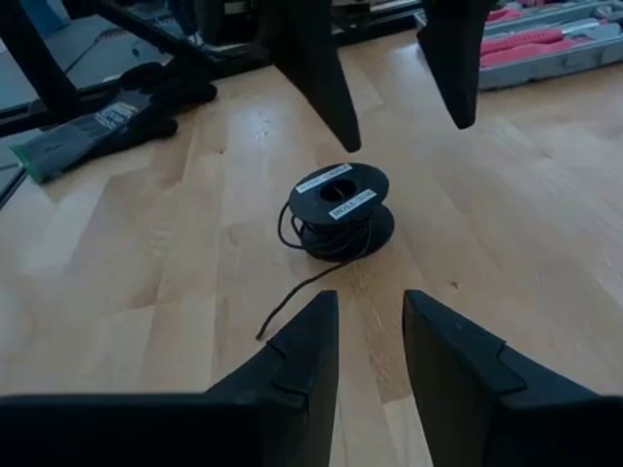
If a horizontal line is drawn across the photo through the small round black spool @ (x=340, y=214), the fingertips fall below it.
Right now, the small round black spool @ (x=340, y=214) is 6.1 in from the gripper tips.
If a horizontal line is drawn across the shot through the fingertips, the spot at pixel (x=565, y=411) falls below it.
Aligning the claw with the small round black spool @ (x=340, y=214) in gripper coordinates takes 0.2 in left and 1.0 in down.
